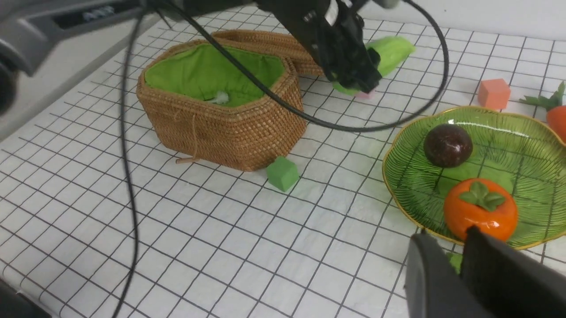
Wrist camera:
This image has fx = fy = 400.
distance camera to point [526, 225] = 511 millimeters.
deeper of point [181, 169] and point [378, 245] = Point [181, 169].
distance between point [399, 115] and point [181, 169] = 388 millimeters.
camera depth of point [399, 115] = 696 millimeters.
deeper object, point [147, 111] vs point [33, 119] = Point [33, 119].
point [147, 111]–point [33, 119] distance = 395 millimeters.
